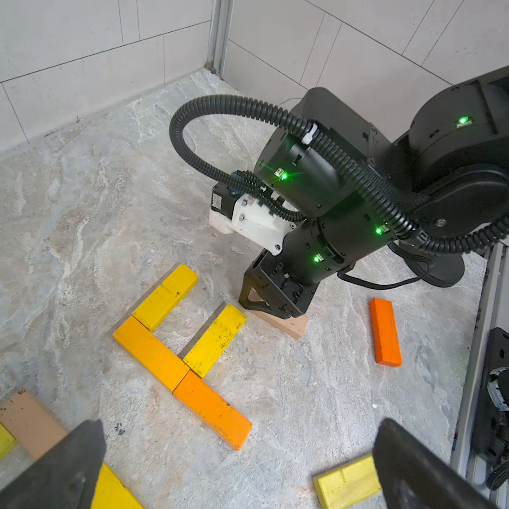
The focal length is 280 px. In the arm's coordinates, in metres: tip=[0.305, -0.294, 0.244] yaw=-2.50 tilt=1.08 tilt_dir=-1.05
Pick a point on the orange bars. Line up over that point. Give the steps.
Orange bars: pixel (212, 410)
Where the gripper would land: (191, 458)
Offset right in the image ≈ 0.018 m
Offset up in the image ≈ 0.039 m
Image right, in the arm's axes = (cos(yaw), sin(yaw)) = (cos(-2.50), sin(-2.50)) = (-0.801, -0.598)
Image up, in the arm's axes = (-sin(yaw), cos(yaw)) = (0.598, -0.801)
Move = offset right × image right + offset up × image up = 0.018 × (-0.801, -0.598) + 0.039 × (0.598, -0.801) = (0.009, -0.042) m
Target = tip + move = (0.305, -0.294) + (0.009, -0.042) = (0.314, -0.336) m
Length of the move = √(0.009² + (-0.042)²) = 0.043 m
Already lined up (within 0.02 m)? 0.043 ≥ 0.02, so no
